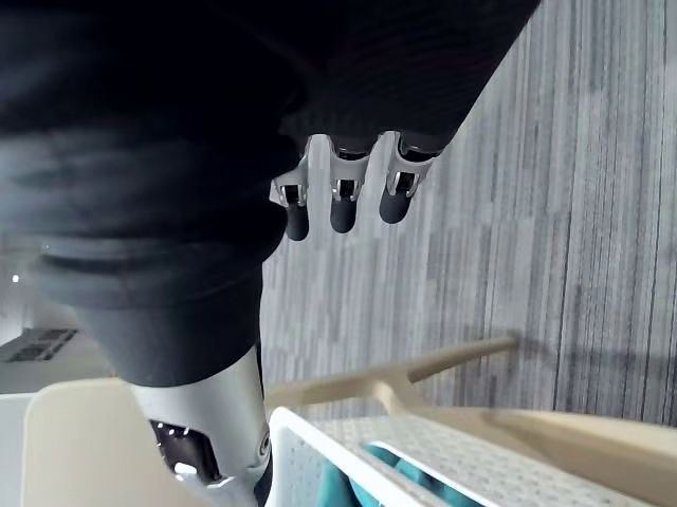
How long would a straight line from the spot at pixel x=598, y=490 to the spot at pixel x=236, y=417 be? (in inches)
7.6 in.

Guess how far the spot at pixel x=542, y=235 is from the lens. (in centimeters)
61.0 cm.

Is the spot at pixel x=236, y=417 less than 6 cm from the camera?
No.

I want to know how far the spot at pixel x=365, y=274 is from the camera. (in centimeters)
109.2 cm.

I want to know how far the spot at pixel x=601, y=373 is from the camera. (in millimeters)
515 mm.

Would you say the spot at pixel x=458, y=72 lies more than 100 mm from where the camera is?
No.

